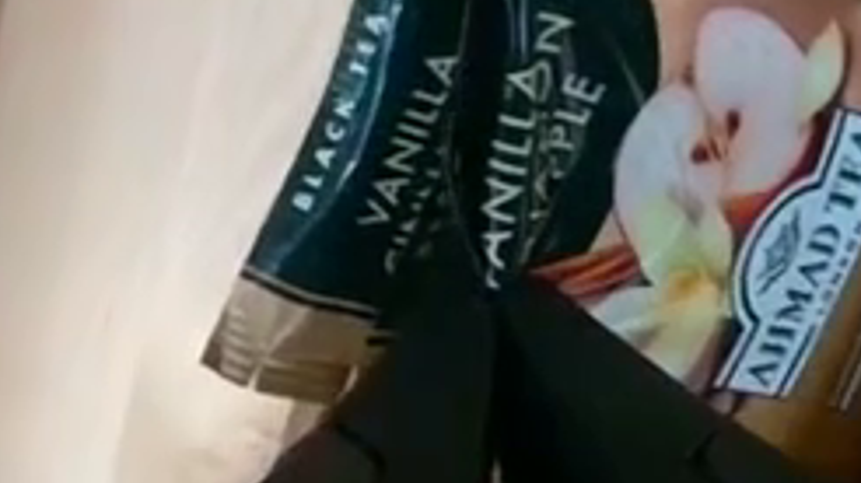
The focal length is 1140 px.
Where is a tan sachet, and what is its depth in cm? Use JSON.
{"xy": [362, 190], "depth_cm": 11.6}
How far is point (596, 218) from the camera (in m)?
0.112
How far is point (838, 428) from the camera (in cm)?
12.6
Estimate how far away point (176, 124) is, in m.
0.199
